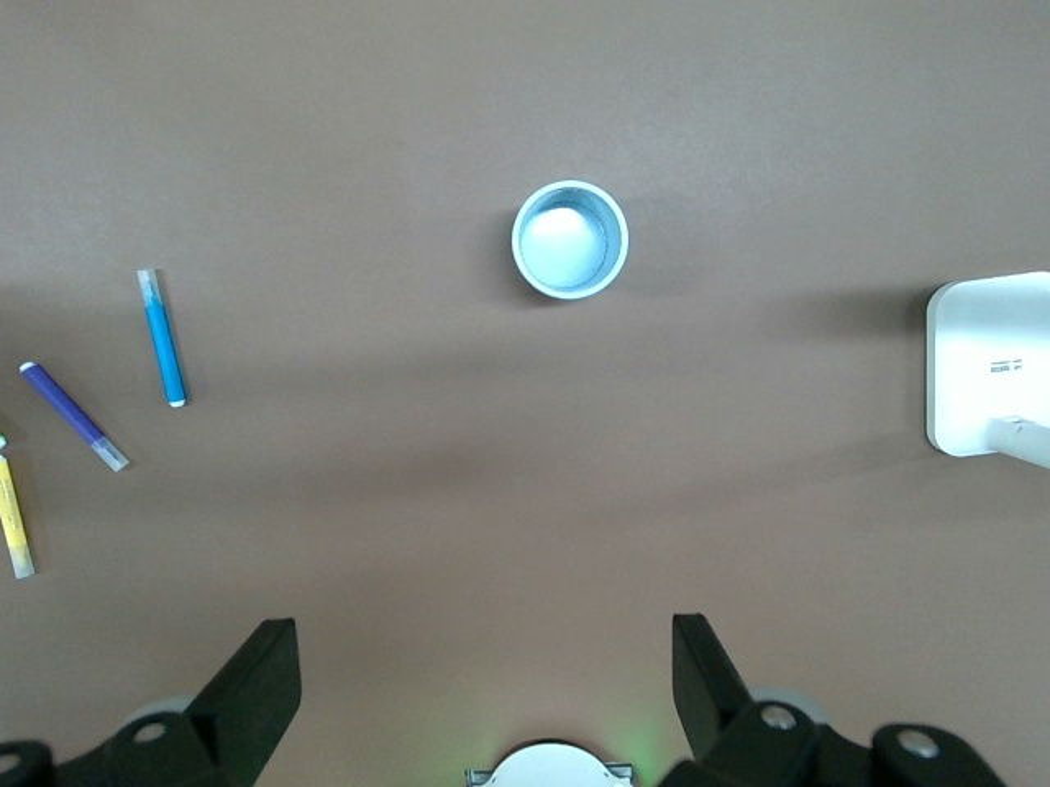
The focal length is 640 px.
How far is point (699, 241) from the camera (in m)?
0.582
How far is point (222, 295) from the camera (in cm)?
59.9
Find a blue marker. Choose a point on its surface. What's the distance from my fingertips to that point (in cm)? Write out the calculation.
Where the fingertips would meet: pixel (487, 627), depth ≈ 16.4 cm
Blue marker: pixel (148, 277), depth ≈ 59.3 cm
Forward = object depth − fingertip depth = 59.3 − 16.4 = 42.9 cm
Right of the fingertips ≈ -34.7 cm
Down from the fingertips ≈ -17.1 cm
Total distance = √(forward² + right² + down²) = √(42.9² + (-34.7)² + (-17.1)²) = 57.8 cm
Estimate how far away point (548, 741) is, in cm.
70.1
